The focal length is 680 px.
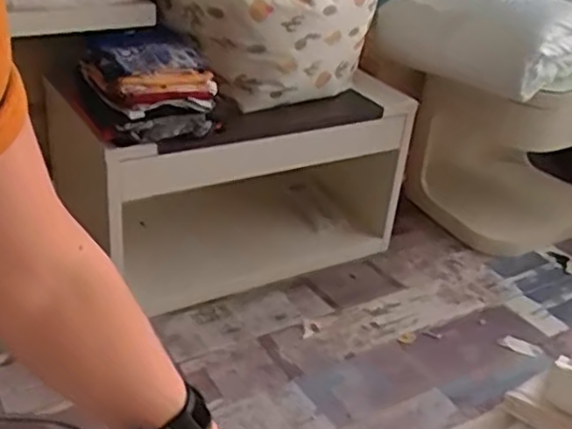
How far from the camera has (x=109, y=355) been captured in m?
0.456

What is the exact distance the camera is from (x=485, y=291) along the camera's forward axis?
1871mm

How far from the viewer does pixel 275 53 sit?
1603mm

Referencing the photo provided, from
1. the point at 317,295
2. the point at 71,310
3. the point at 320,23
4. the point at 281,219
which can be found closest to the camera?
the point at 71,310

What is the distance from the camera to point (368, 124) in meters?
1.682

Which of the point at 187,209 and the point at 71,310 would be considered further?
the point at 187,209

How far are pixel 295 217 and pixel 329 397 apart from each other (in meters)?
0.704

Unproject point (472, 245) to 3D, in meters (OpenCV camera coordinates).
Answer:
(0.555, 0.092, 2.045)

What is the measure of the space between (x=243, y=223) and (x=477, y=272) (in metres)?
0.702

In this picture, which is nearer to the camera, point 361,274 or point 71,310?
point 71,310

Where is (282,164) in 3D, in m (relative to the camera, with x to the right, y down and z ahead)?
(-0.009, -0.121, 1.635)

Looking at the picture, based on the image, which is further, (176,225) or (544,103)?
(176,225)

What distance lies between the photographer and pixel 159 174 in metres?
1.490

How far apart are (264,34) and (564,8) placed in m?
0.775

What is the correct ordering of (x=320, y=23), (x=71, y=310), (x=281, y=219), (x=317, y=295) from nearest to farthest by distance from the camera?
(x=71, y=310) → (x=320, y=23) → (x=317, y=295) → (x=281, y=219)

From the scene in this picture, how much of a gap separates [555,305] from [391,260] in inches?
18.57

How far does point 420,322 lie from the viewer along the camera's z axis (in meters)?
1.737

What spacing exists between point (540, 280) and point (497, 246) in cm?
16.2

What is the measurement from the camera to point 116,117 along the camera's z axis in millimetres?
1447

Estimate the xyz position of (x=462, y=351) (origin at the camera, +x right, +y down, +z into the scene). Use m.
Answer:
(0.436, 0.338, 1.695)

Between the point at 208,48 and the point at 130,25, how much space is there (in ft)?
0.617

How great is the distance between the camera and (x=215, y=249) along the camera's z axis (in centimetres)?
206.5

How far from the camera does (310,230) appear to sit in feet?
6.800
